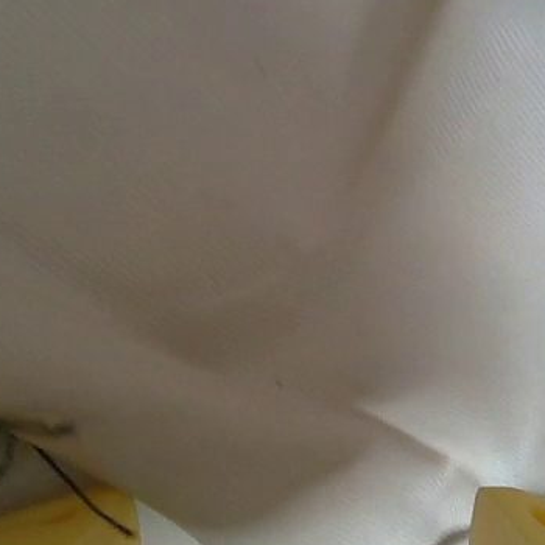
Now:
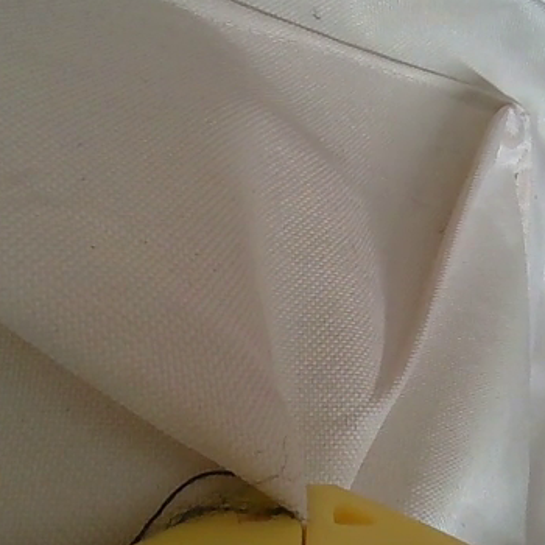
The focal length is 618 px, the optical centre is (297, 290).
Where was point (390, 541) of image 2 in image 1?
on the gripper
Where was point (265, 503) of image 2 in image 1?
on the gripper
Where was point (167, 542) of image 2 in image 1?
on the gripper
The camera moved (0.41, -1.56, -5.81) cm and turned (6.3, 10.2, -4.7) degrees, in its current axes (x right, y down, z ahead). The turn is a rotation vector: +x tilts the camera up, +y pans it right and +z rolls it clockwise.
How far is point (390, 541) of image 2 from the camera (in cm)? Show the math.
Same point in image 1: it moves with the camera, so can't triangulate
Depth by eye ~ 7.3 cm
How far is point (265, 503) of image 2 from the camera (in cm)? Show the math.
Same point in image 1: it moves with the camera, so can't triangulate
Depth by eye ~ 8.3 cm
